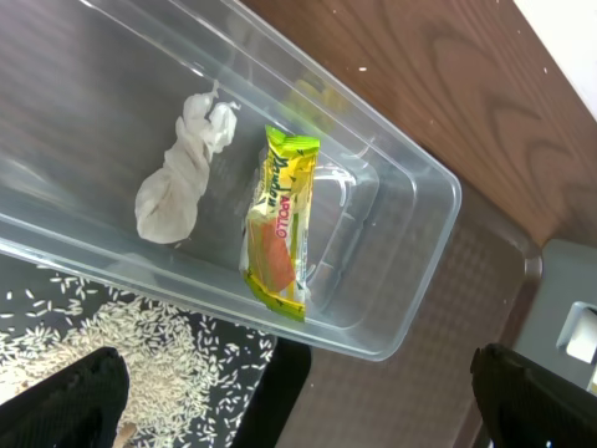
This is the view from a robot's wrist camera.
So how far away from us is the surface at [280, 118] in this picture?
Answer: The depth is 30 cm.
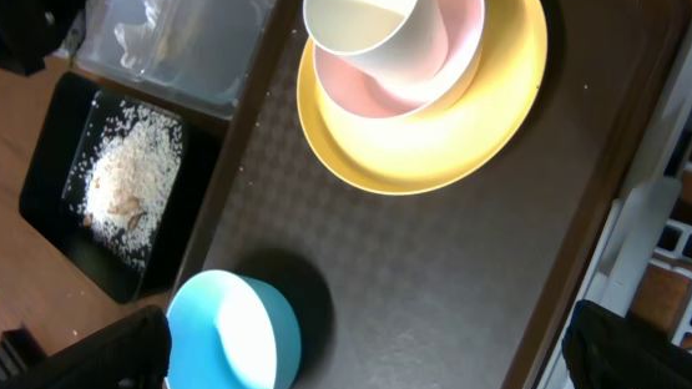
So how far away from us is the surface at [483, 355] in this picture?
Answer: The depth is 25 cm.
